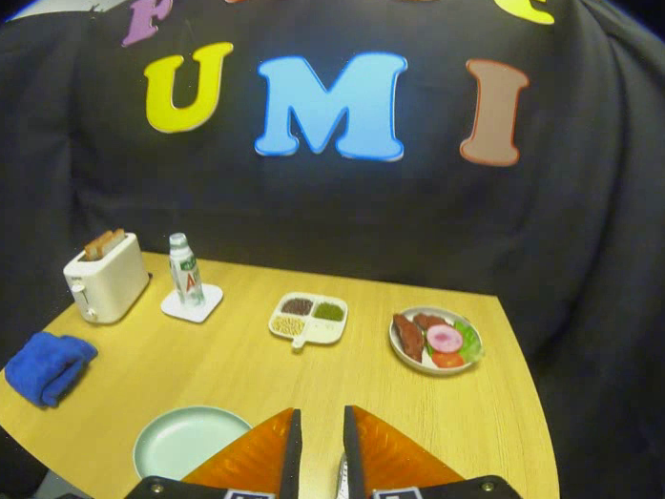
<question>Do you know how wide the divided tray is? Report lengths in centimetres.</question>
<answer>16.2</answer>
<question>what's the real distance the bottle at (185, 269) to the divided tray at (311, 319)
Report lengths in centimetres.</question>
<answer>30.7</answer>
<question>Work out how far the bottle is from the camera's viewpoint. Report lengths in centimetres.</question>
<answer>64.8</answer>
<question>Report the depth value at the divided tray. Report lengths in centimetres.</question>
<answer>68.1</answer>
